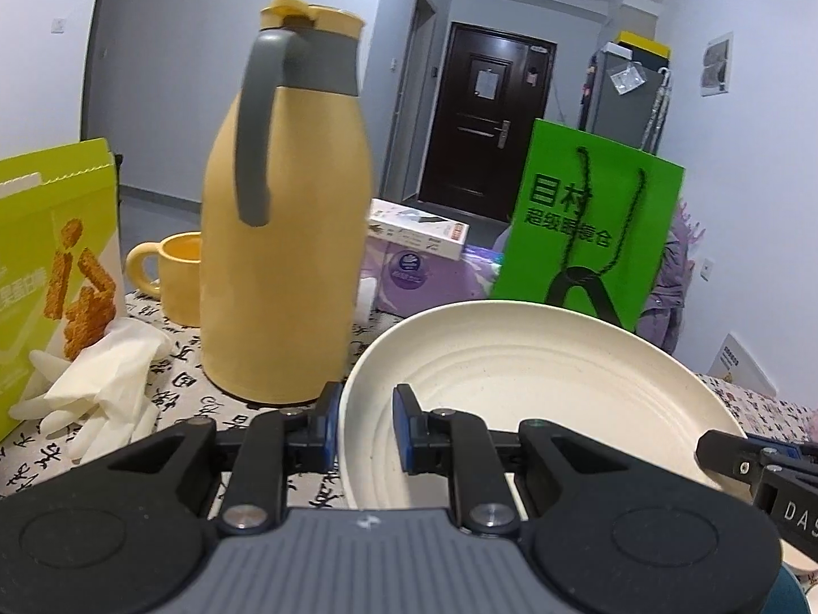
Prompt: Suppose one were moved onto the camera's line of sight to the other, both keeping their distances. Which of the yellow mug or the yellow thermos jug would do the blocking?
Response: the yellow thermos jug

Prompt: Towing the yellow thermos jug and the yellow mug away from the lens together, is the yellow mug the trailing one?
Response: no

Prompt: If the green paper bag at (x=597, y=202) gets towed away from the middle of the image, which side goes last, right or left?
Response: left

